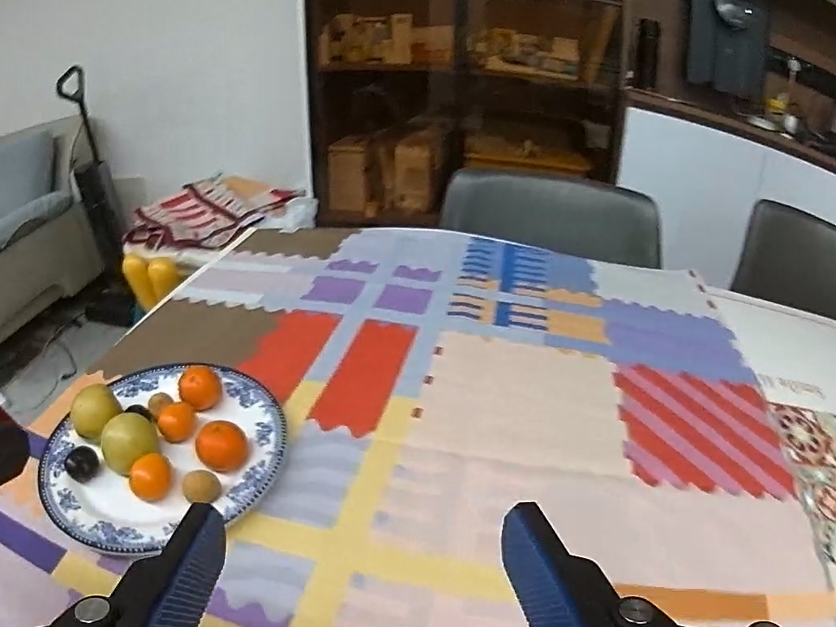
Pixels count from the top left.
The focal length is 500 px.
(1) Suppose you trimmed away the right half of the picture. Would most of the blue-patterned white plate at (96,513) remain?
Solution: yes
(2) If a hand at the photo's centre retreats from the blue-patterned white plate at (96,513), does it go left or right?
Solution: right
